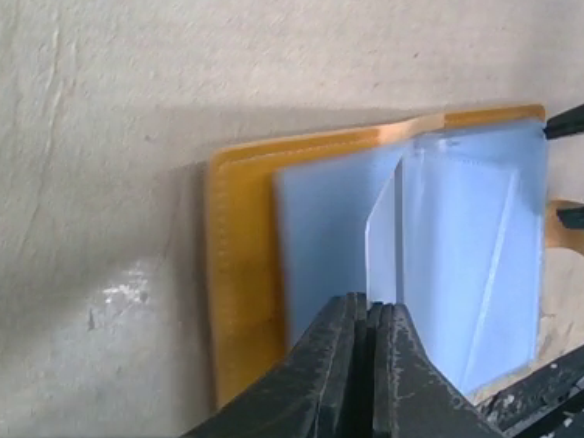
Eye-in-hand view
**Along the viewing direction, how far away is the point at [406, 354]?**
10.4 centimeters.

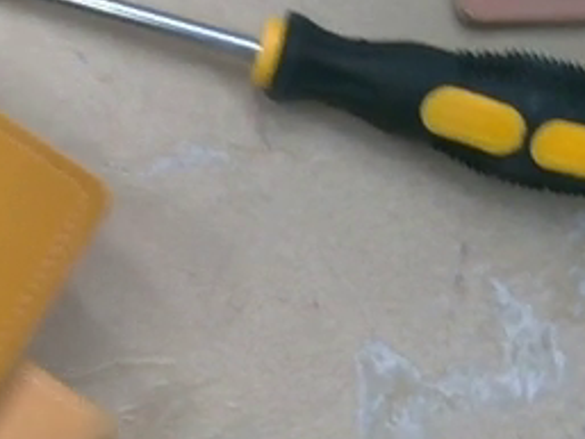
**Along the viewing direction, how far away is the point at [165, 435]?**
24.4 centimeters.

